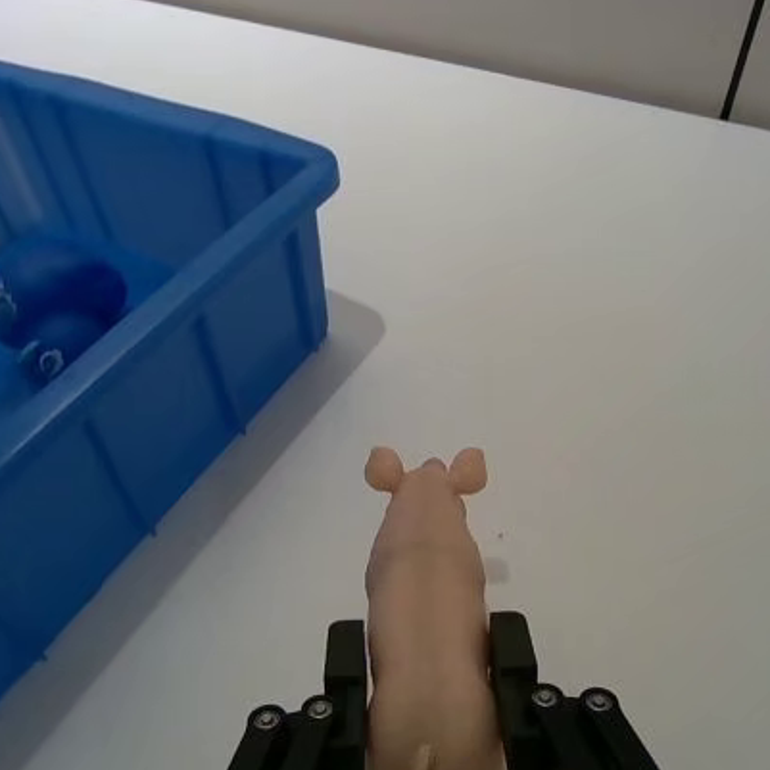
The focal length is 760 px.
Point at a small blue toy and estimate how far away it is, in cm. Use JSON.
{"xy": [56, 296], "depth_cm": 25.8}
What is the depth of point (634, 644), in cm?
21.0
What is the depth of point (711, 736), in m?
0.19
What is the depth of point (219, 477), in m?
0.25
